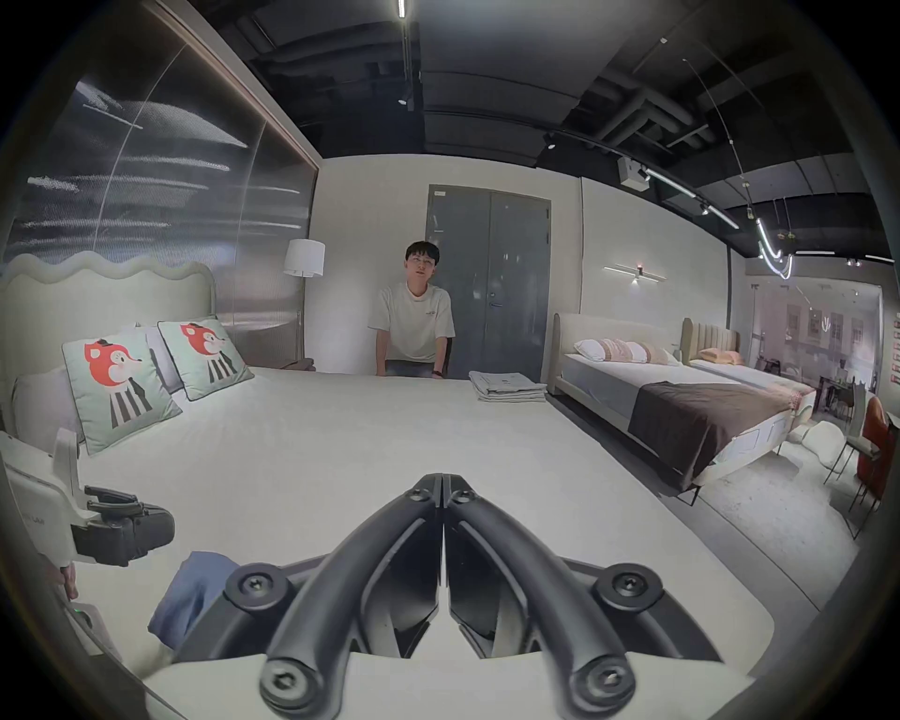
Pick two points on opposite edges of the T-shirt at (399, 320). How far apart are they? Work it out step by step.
True size: about 47.8 cm
Edge pixels: (370, 318), (453, 325)
Size in pixels = sqrt((453 - 370)^2 + (325 - 318)^2) = 83 px
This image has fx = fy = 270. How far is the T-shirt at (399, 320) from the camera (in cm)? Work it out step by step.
Depth = focal length * true size / size in pixels = 270 * 47.8 / 83 = 155.5 cm
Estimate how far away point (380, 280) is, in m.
2.703
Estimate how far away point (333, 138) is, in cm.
234.6
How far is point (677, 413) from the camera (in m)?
1.121
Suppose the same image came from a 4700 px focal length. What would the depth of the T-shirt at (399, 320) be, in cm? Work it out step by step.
Depth = focal length * true size / size in pixels = 4700 * 47.8 / 83 = 2706.7 cm
